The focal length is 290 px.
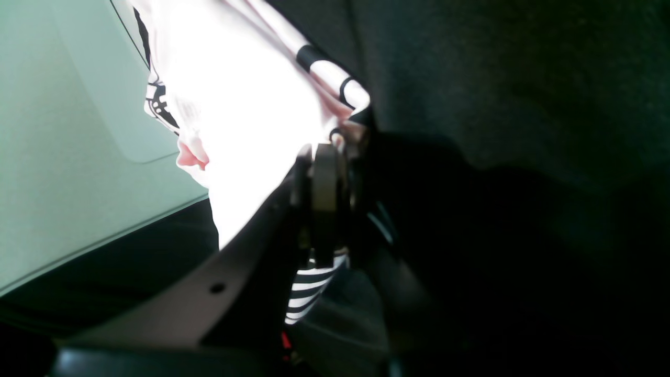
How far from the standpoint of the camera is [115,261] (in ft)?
1.674

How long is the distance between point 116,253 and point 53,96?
31.8 cm

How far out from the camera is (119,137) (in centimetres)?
54.7

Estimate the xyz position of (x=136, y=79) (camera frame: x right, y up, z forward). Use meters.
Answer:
(-0.402, 0.221, 0.575)

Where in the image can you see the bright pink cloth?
(246, 105)

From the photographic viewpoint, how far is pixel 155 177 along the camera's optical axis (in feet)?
1.816

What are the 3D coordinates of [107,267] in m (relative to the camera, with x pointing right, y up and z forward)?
(-0.405, -0.140, 0.505)

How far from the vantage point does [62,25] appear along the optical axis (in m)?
0.554

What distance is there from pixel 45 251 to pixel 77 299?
9.6cm

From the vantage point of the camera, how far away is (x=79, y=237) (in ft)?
1.604

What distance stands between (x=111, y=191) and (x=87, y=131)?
12.5cm

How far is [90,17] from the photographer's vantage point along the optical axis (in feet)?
1.878

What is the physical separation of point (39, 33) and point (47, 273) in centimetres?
45.4

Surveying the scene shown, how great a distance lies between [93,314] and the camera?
495 millimetres

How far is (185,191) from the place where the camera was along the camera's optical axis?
1.854 ft
